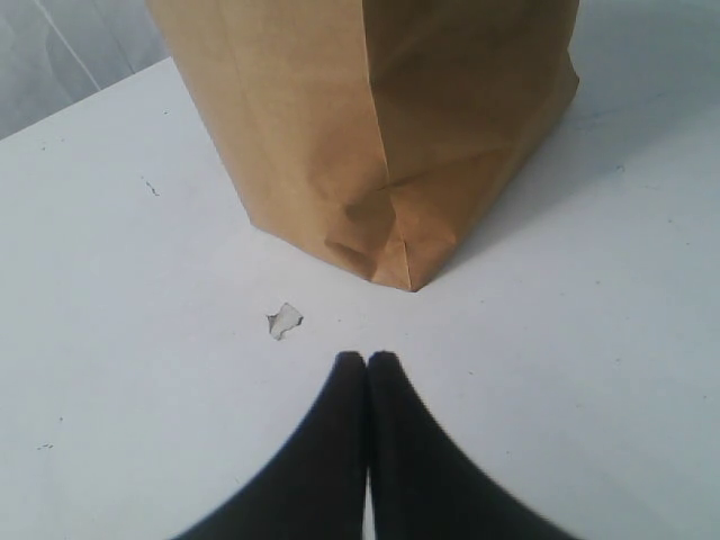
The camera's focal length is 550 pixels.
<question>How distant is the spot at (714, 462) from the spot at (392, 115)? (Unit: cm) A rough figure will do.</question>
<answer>The distance is about 19 cm.</answer>
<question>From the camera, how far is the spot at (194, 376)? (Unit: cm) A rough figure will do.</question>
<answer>The depth is 31 cm.</answer>
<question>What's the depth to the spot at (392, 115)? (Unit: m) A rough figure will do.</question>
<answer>I'd estimate 0.23 m.</answer>
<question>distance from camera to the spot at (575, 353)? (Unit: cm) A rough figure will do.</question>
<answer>Somewhere near 26 cm.</answer>
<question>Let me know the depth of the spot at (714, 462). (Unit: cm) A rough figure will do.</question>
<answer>I'd say 22 cm.</answer>
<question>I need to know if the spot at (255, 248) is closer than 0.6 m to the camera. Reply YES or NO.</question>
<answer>YES</answer>
